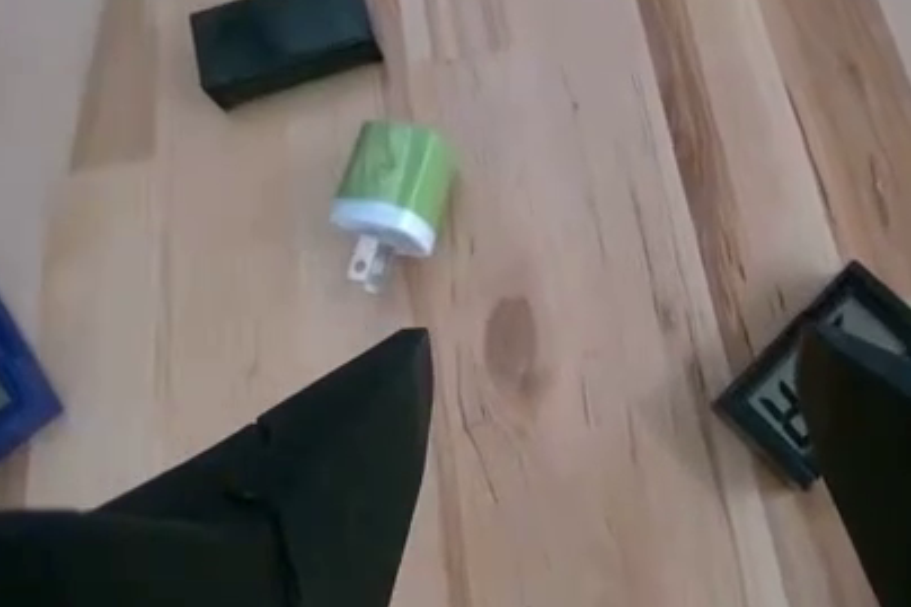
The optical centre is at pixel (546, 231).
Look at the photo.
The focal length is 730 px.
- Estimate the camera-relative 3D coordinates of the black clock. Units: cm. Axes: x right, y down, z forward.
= (6.2, 5.1, 21.1)
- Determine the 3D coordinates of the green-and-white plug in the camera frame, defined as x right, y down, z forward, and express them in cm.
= (-5.2, -1.4, 22.2)
